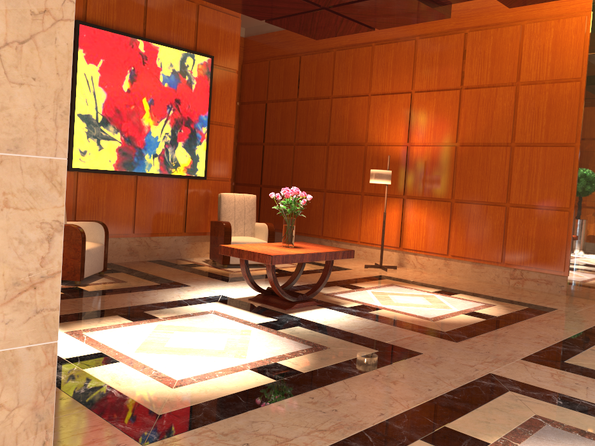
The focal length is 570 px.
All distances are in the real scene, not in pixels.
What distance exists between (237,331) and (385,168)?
5.15 meters

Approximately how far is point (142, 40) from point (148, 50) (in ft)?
0.46

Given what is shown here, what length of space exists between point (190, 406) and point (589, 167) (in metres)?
5.93

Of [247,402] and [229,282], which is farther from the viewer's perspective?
[229,282]

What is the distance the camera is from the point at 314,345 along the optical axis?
4.14 metres

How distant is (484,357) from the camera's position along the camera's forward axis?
163 inches

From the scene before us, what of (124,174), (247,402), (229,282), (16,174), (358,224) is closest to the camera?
(16,174)

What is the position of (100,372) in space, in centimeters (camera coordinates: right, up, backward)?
(-114, -86, -329)

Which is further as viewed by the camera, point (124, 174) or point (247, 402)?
point (124, 174)

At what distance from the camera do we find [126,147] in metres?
7.06

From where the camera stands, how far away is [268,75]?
35.0ft

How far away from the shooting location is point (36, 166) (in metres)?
1.75

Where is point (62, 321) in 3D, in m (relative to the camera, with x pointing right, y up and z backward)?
(-1.78, -0.75, -4.30)

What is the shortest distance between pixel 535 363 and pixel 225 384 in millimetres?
2277

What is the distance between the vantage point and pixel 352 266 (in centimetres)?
841

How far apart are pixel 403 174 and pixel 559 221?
238cm

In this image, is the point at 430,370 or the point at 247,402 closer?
the point at 247,402

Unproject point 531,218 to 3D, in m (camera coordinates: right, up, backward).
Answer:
(3.02, 0.05, -7.33)

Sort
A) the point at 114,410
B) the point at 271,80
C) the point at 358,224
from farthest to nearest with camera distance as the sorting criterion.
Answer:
the point at 271,80
the point at 358,224
the point at 114,410

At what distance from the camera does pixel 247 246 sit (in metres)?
5.40

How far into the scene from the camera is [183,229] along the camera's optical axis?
26.0ft

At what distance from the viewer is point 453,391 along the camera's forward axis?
338 centimetres

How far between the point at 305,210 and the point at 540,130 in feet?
13.7
